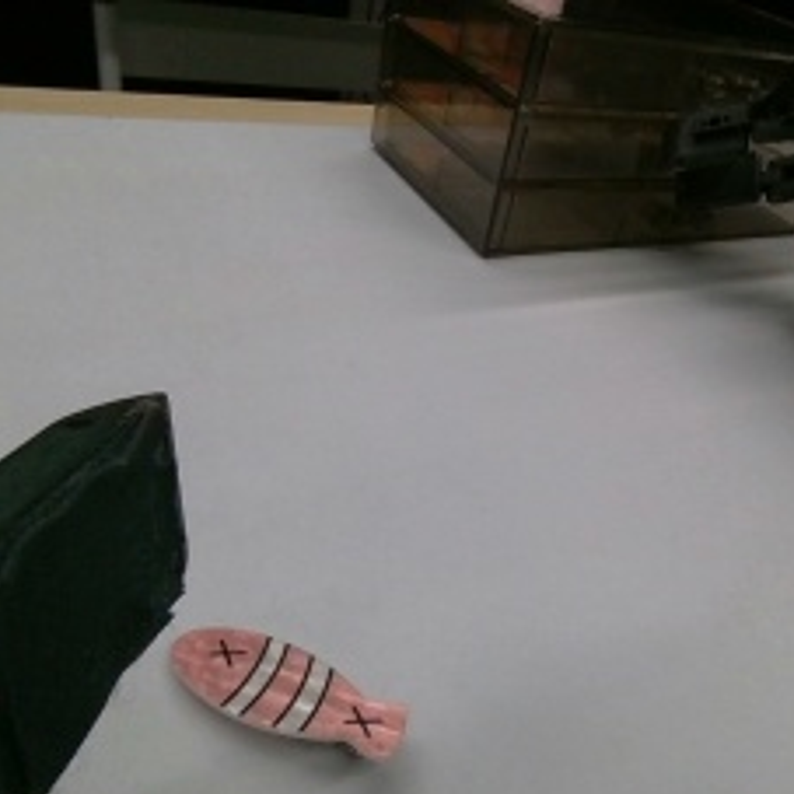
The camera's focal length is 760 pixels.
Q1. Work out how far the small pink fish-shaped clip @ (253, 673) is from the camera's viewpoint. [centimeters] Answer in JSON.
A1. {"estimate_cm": 16.4}

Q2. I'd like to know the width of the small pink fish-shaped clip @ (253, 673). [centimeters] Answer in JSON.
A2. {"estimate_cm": 1.9}

